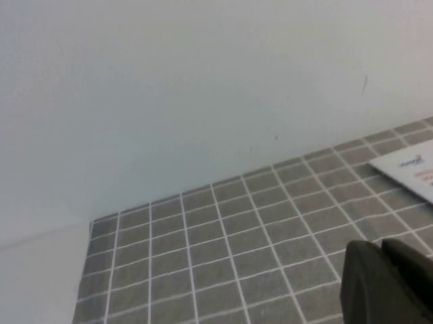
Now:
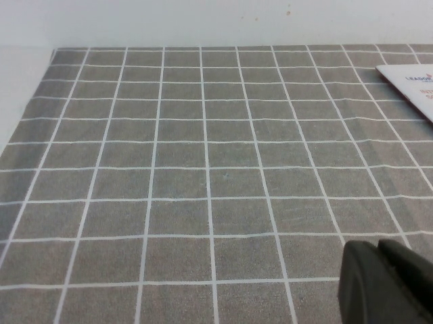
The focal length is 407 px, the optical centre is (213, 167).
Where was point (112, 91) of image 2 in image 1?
[147, 250]
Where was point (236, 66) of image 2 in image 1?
[246, 194]
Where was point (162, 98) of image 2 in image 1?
[190, 245]
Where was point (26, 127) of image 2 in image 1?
[83, 308]
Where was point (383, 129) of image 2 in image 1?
[391, 223]
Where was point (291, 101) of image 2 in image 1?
[303, 216]
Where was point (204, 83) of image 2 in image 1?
[223, 218]
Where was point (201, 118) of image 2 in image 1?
[228, 255]
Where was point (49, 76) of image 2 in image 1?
[92, 251]
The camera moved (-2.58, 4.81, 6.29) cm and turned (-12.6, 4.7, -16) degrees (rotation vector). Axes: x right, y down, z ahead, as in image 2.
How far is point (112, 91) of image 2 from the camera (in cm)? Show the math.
Same point in image 1: (147, 250)
Lens distortion: small
With the camera's turn undone = (147, 250) rotated by (12.6, -4.7, 16) degrees = (106, 135)
Shift in y = 135 - 91 = 44 px
Pixels from centre = 135 - 167 = -32 px
Depth = (focal length · move down - pixels from centre · move ahead) / shift = (407 · 4.81 - (-32) · 6.29) / 44 = (1957.67 - (-201.28)) / 44 = 2158.95 / 44 = 49.1 cm
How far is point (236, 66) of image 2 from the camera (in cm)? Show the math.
Same point in image 1: (246, 194)
Lens distortion: small
With the camera's turn undone = (246, 194) rotated by (12.6, -4.7, 16) degrees = (217, 109)
Shift in y = 109 - 66 = 43 px
Pixels from centre = 109 - 167 = -58 px
Depth = (focal length · move down - pixels from centre · move ahead) / shift = (407 · 4.81 - (-58) · 6.29) / 43 = (1957.67 - (-364.82)) / 43 = 2322.49 / 43 = 54.0 cm
